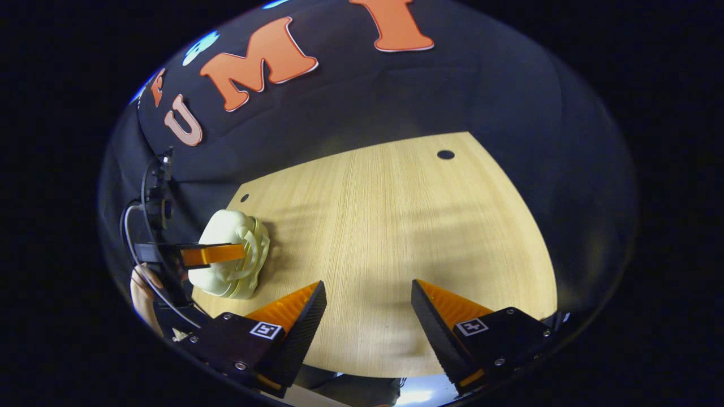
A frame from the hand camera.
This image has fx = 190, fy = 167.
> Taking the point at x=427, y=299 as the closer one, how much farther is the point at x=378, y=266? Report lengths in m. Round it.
around 0.23 meters
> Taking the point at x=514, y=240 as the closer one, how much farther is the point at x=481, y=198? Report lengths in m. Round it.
around 0.09 meters
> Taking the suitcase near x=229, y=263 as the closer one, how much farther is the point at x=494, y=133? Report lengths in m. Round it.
around 0.17 meters
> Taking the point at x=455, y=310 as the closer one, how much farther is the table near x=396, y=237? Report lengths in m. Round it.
around 0.28 meters
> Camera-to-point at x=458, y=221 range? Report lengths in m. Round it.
around 0.34 meters
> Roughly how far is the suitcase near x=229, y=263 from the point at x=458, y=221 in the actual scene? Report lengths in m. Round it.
around 0.50 meters
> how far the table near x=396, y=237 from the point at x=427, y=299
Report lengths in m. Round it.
around 0.26 meters
